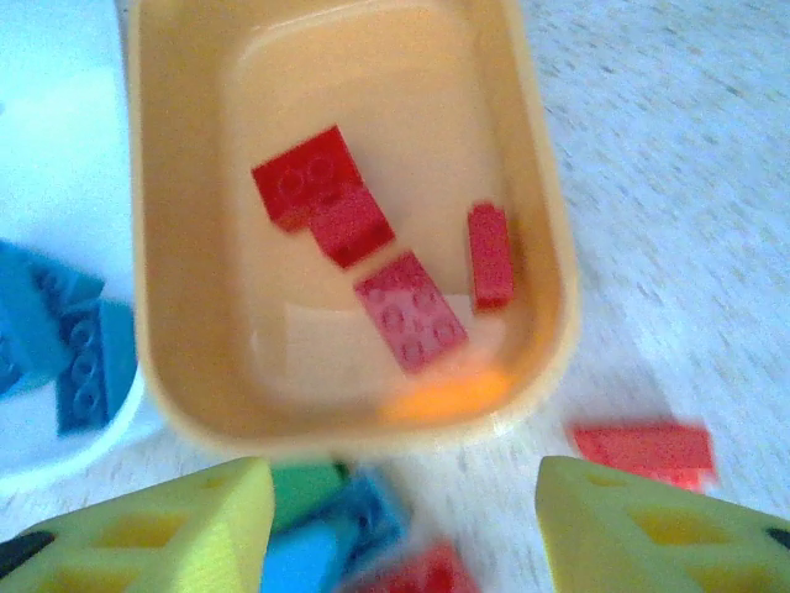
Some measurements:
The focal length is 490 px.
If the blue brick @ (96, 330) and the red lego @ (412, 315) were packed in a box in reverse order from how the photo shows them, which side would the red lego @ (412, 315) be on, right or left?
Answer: left
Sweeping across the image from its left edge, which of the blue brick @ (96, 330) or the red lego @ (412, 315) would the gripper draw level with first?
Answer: the blue brick
